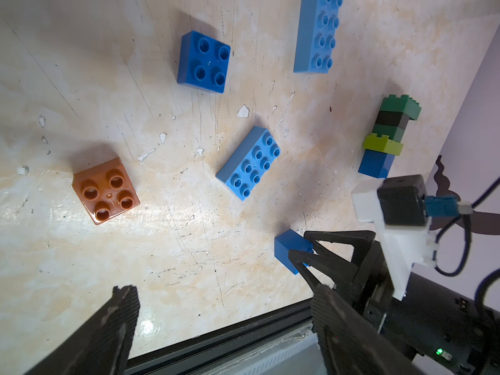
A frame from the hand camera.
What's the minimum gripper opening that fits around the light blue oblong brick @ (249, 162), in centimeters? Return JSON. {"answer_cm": 3.6}
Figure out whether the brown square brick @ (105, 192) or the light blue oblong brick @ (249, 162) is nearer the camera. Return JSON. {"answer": "brown square brick"}
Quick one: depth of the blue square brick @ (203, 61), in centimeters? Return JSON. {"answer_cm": 14.7}
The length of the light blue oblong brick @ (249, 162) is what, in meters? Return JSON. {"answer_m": 0.062}
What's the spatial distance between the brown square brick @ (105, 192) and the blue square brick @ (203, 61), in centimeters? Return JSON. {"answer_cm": 10.7}
